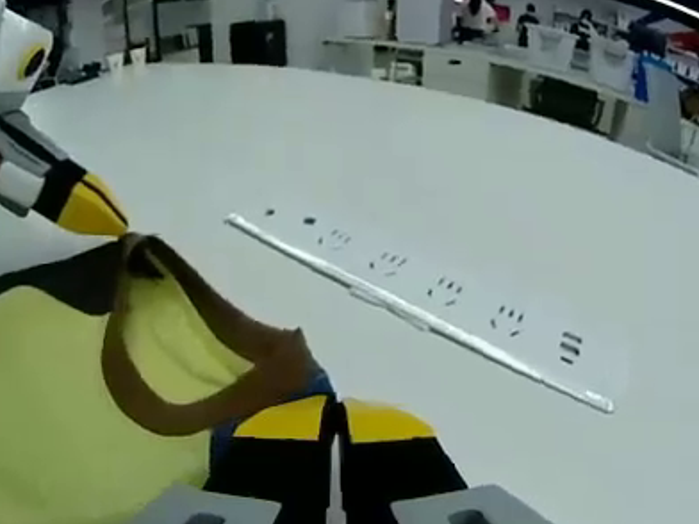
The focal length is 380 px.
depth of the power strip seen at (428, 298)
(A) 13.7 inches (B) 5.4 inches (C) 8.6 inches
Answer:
C
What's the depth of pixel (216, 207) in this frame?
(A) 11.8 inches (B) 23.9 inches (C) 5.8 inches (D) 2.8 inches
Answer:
A
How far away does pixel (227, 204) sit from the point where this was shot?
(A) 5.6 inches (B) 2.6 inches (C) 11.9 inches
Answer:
C
